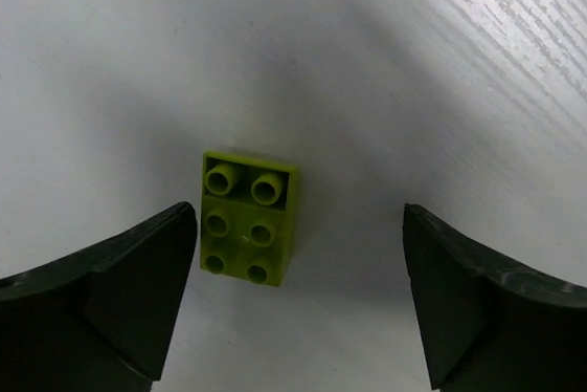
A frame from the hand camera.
sideways alignment to the yellow-green lego at [249, 218] = 1.6 centimetres left
